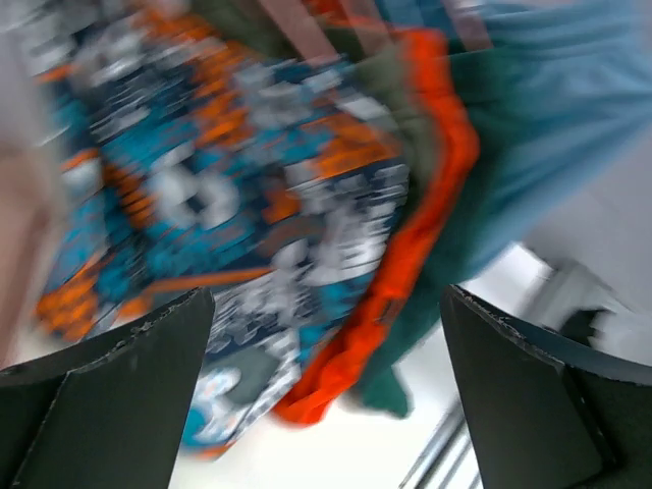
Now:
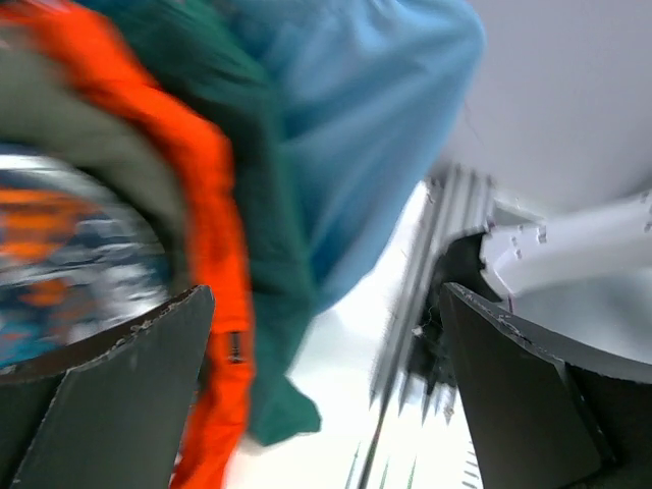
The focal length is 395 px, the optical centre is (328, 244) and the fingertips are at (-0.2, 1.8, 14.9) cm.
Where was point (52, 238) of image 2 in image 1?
[344, 165]
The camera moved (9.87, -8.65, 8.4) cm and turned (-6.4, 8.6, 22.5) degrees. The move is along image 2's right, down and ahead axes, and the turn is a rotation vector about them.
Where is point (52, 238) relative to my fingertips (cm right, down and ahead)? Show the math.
Same point in image 1: (344, 165)
Lens distortion: small
With the camera's turn undone = (344, 165) rotated by (6.4, -8.6, -22.5) degrees = (244, 129)
Disparity in x = 244 - 52 = 192 px
Pixels from centre = 244 - 328 = -84 px
Depth = (focal length · move right - pixels from centre · move ahead) / disparity = (395 · 9.87 - (-84) · 8.4) / 192 = (3898.65 - (-705.6)) / 192 = 4604.25 / 192 = 24.0 cm
Right of the camera ≈ -17.0 cm
Down from the camera ≈ -0.3 cm
From the fingertips = (right, down, depth) - fingertips = (-17.0, -0.3, 24.0) - (-0.2, 1.8, 14.9) = (-16.8, -2.1, 9.1) cm
Would the fingertips close on that exact spot? no
